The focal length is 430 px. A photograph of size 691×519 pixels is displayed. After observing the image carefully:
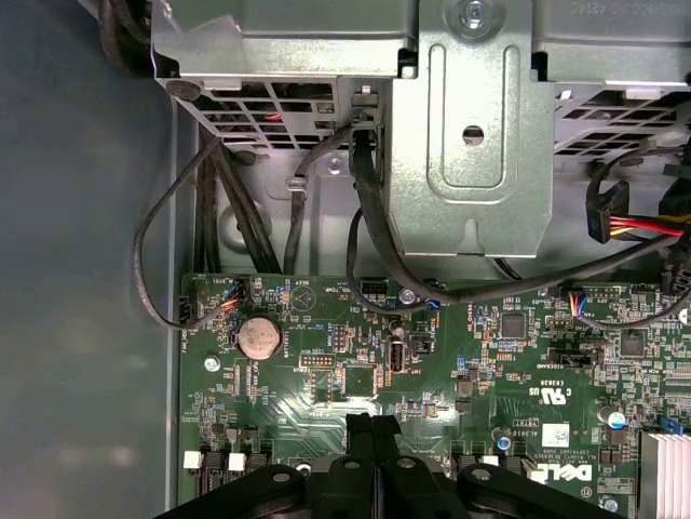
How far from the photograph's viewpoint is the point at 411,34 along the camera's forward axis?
126 mm

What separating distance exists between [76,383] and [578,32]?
0.19 metres

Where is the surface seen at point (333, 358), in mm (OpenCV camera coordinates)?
(-6, 45, 208)

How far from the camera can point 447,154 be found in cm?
12.5

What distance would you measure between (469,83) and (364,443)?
111 mm

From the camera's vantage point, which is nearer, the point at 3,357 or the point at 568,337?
the point at 3,357

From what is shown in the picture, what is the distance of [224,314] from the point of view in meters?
0.21

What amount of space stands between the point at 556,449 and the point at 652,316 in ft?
0.26

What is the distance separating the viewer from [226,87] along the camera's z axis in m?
0.13

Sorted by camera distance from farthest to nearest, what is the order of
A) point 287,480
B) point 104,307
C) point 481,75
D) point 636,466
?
point 636,466
point 104,307
point 481,75
point 287,480

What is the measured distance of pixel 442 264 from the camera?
0.719ft

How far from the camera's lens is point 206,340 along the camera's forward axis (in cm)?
20.9

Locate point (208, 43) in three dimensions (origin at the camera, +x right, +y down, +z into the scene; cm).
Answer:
(-4.1, -6.7, 12.8)

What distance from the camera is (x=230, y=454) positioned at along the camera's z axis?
0.19 m

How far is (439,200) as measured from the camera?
0.411 ft

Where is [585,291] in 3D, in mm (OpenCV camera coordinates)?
(117, 13, 206)

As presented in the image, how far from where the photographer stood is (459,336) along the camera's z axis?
0.21 m

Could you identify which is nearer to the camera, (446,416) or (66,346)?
(66,346)

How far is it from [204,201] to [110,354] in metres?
0.10

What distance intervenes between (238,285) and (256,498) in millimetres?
110

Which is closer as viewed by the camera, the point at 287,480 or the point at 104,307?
the point at 287,480

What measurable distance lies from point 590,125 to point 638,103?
0.02 meters

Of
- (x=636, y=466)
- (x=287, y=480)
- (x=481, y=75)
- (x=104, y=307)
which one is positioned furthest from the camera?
(x=636, y=466)
